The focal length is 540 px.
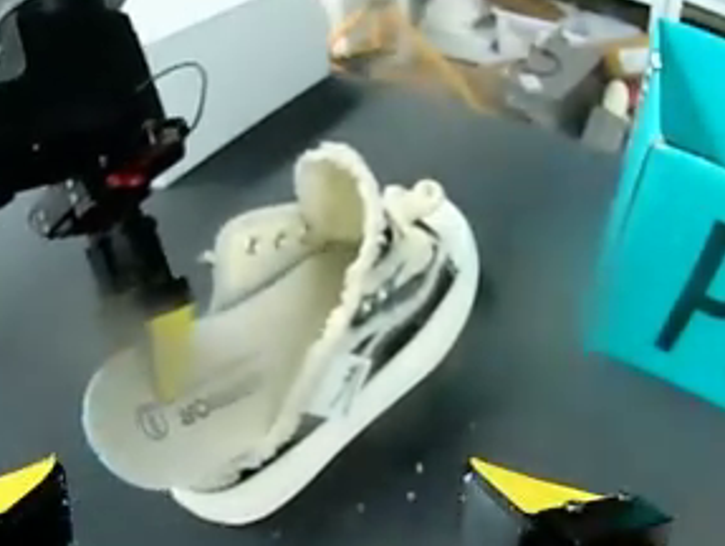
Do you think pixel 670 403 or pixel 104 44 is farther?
pixel 670 403

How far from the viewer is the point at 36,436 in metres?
0.287

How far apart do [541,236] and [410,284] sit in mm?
185

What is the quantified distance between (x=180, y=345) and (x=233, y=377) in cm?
3.5

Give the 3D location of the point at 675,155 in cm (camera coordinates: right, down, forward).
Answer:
(16.2, -5.8, 23.4)

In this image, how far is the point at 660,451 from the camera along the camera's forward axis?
11.17 inches

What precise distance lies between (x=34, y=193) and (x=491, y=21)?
7.231 ft

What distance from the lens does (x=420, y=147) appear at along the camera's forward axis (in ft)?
1.712

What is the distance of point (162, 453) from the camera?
0.209m

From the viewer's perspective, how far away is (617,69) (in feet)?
5.396

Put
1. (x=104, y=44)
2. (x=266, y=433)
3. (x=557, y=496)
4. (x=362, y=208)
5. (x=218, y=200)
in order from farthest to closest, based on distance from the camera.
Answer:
(x=218, y=200) → (x=362, y=208) → (x=266, y=433) → (x=104, y=44) → (x=557, y=496)

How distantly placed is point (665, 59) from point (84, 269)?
0.571 m

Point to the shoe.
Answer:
(304, 327)

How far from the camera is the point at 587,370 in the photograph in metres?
0.330

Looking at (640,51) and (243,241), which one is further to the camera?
(640,51)

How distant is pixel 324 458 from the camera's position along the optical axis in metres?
0.259

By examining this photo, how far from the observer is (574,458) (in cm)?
28.5

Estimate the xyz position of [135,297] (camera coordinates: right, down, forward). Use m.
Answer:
(-0.097, 0.010, 0.214)
